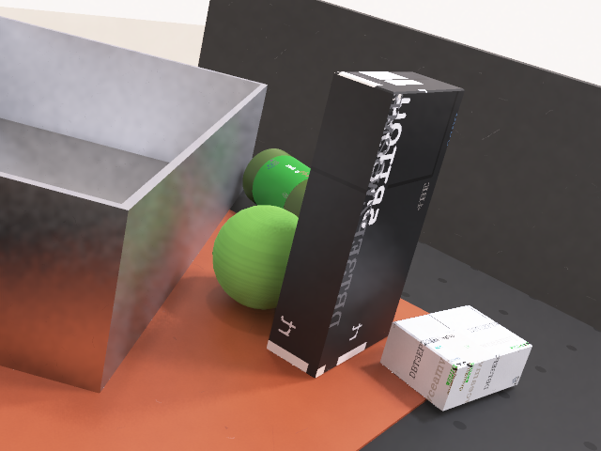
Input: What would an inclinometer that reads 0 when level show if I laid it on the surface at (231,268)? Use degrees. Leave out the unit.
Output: 90
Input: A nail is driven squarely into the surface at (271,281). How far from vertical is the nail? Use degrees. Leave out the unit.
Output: 89
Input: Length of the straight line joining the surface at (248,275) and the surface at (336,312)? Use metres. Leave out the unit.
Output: 0.057
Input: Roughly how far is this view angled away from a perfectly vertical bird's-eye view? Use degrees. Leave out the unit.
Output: 69
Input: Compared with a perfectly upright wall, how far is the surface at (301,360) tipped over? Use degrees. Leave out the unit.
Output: 0
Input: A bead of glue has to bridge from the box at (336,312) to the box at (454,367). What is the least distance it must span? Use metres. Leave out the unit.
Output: 0.012
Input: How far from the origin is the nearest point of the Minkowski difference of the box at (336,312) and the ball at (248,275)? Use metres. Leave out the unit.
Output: 0.008
